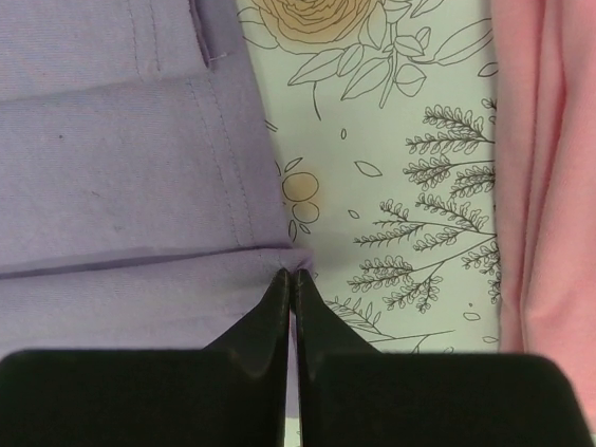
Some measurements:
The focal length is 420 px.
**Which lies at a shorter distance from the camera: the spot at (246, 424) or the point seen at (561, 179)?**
the spot at (246, 424)

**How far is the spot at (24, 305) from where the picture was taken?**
168 mm

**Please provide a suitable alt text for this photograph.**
A dark gripper reaches towards purple fabric, with pink fabric lying to the right.

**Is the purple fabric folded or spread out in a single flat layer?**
The purple fabric is folded, with overlapping layers visible.

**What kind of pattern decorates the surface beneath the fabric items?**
The pale surface is decorated with line-drawn flowers, leaves and sprigs.

